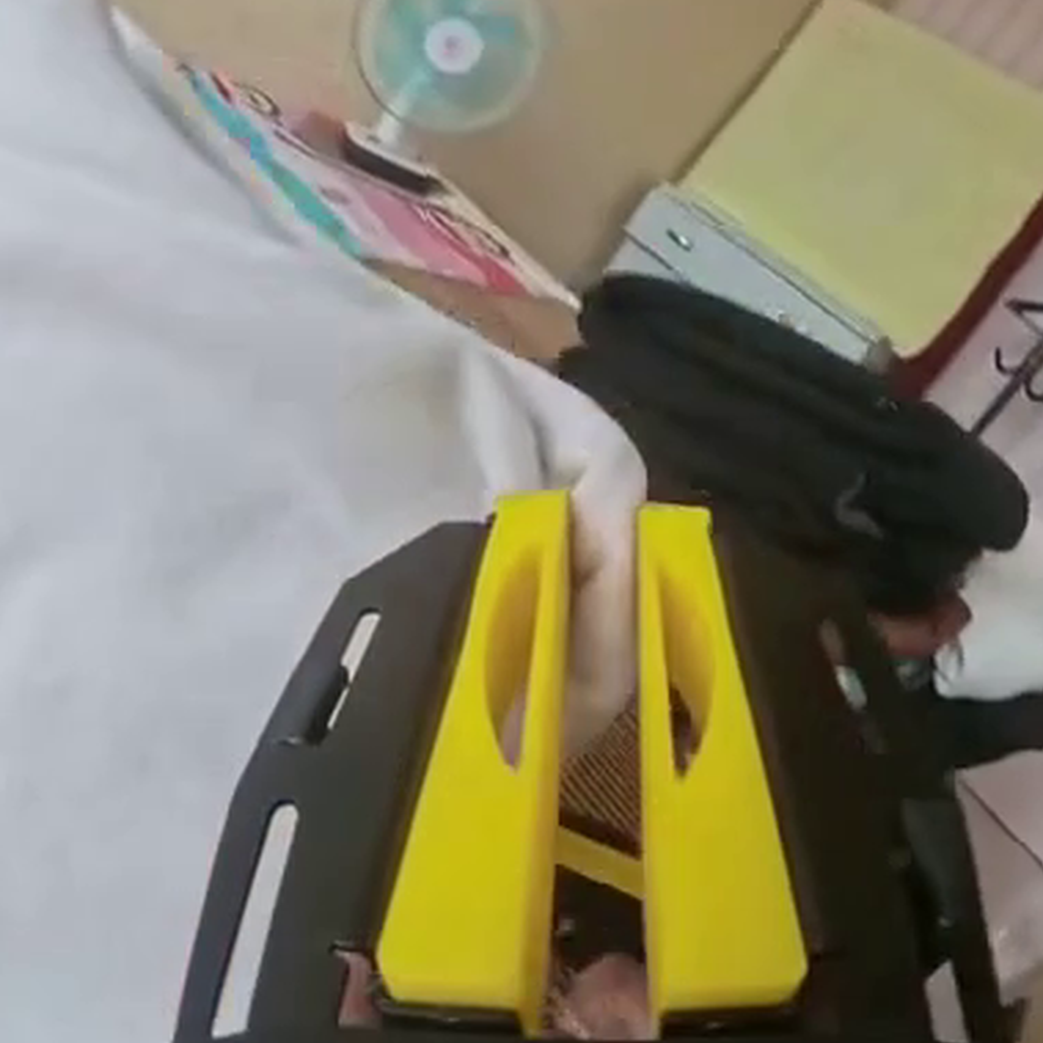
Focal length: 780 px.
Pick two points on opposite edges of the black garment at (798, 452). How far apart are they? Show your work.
Actual size ≈ 37.6 cm
Endpoints: (582, 340), (985, 549)
Size in pixels = √((985 − 582)² + (549 − 340)²) = 454 px
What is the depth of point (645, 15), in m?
1.991
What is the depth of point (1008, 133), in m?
2.047
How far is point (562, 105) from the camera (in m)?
2.043
